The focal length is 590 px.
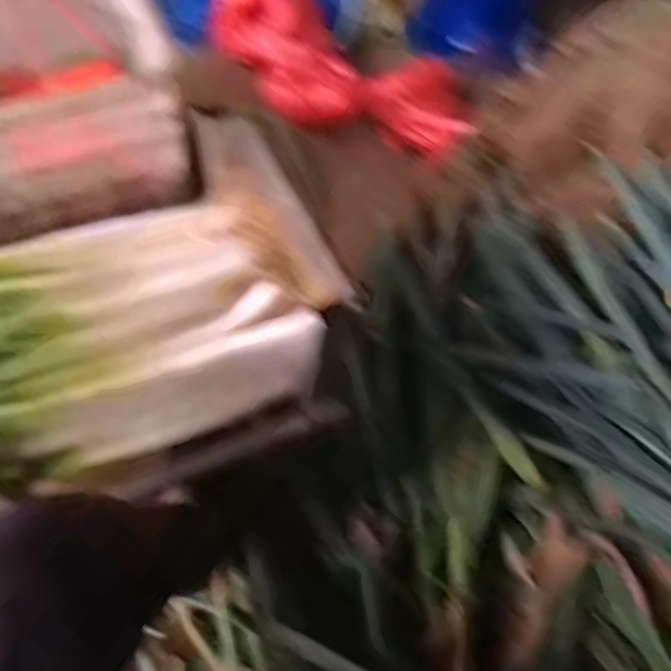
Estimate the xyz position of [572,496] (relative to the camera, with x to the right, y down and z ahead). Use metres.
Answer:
(0.288, 0.197, 0.722)

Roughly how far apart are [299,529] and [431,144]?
27.07 inches

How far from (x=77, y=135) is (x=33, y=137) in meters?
0.051

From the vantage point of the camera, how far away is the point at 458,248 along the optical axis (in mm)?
968

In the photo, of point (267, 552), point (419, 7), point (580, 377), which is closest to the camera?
point (580, 377)

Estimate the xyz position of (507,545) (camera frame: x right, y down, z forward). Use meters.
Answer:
(0.211, 0.258, 0.724)

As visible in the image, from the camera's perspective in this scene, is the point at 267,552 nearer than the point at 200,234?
No

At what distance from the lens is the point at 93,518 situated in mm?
352

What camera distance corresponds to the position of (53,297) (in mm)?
576

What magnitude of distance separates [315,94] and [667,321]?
2.390 ft

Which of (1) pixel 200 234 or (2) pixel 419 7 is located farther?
(2) pixel 419 7

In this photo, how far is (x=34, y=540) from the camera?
0.332 meters

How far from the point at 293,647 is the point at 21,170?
66.3 centimetres

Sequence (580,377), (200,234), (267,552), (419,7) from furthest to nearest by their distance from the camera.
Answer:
(419,7), (267,552), (580,377), (200,234)

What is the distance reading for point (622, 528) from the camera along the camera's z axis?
0.692 metres

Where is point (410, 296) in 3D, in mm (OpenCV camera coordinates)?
(109, -57, 873)

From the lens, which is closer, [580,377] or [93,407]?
[93,407]

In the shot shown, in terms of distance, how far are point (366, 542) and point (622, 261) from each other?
17.47 inches

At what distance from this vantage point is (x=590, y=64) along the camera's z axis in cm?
90.2

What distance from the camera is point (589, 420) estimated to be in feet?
2.320

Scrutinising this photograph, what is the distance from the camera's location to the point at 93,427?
56.1cm

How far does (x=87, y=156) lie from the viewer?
0.793m

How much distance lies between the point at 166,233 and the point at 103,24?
0.531m
